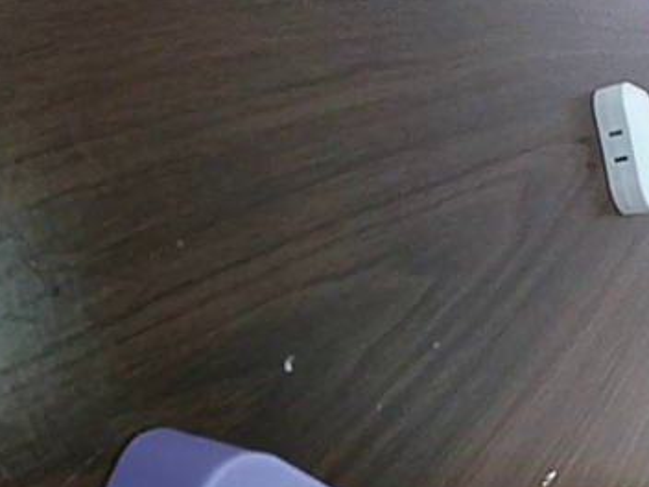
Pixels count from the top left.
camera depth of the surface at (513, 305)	7.8 inches
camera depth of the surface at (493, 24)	8.7 inches
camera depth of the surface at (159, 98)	4.8 inches
